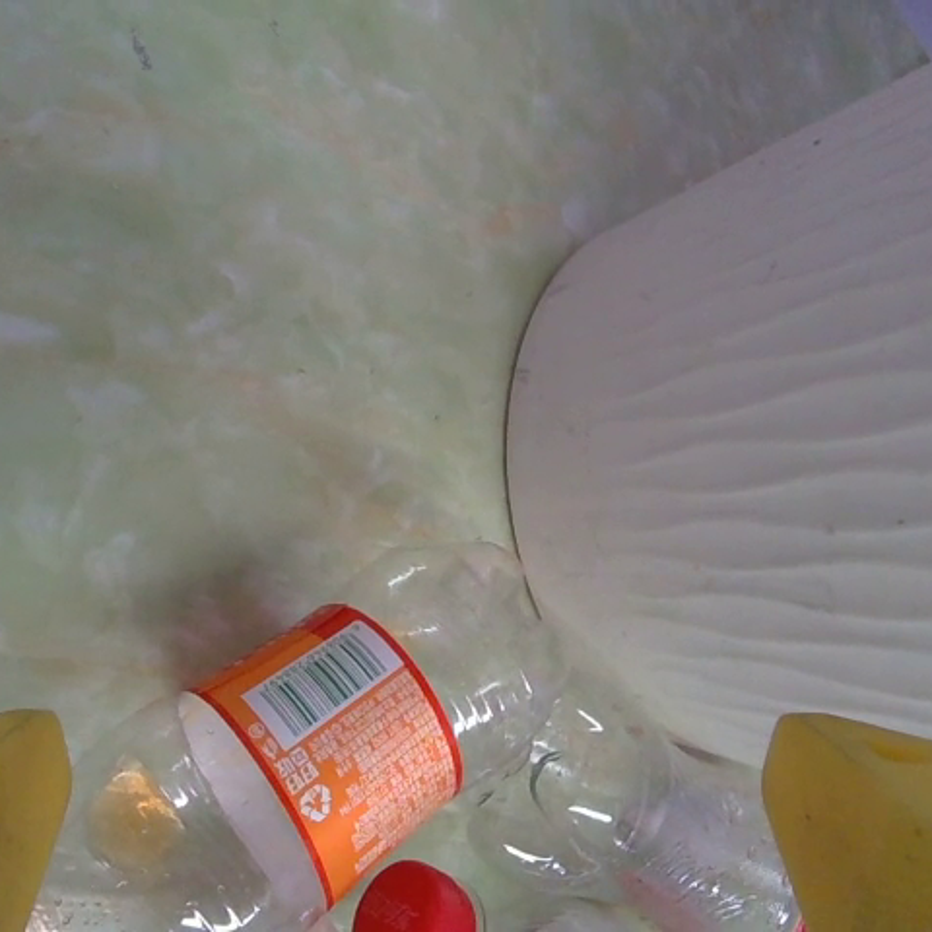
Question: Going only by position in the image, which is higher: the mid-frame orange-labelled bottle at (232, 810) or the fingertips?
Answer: In the image, the fingertips appear higher than the mid-frame orange-labelled bottle at (232, 810).

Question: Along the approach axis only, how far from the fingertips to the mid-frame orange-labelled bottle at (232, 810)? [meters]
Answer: Estimated 0.030 meters.

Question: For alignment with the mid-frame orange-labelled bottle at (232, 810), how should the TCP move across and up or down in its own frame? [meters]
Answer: It's 0.037 meters to the left and 0.063 meters down.

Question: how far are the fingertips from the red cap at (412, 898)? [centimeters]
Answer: Something like 12.5 centimeters.

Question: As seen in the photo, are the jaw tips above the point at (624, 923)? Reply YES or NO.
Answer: YES.

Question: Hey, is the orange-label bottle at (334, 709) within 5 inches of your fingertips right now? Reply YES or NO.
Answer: YES

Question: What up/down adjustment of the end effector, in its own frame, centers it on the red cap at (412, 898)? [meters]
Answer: The gripper's vertical error to the red cap at (412, 898), expressed in its own frame, is 0.116 meters down.

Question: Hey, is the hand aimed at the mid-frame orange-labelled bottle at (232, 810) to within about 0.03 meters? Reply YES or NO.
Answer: NO

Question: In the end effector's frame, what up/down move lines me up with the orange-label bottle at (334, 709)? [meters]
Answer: The TCP, moving up or down in gripper coordinates to center on the orange-label bottle at (334, 709), needs to go 0.052 meters down.

